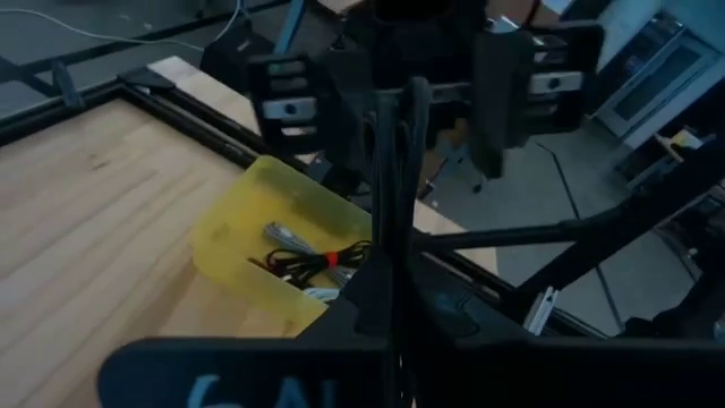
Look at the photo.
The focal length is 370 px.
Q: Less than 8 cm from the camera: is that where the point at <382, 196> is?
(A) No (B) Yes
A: A
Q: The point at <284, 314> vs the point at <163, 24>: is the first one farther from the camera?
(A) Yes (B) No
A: B
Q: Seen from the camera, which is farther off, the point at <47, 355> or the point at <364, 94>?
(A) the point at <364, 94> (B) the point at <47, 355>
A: B
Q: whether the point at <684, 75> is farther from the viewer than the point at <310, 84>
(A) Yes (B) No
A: A
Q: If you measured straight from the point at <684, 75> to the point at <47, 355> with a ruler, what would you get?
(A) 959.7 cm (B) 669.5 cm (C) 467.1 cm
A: B
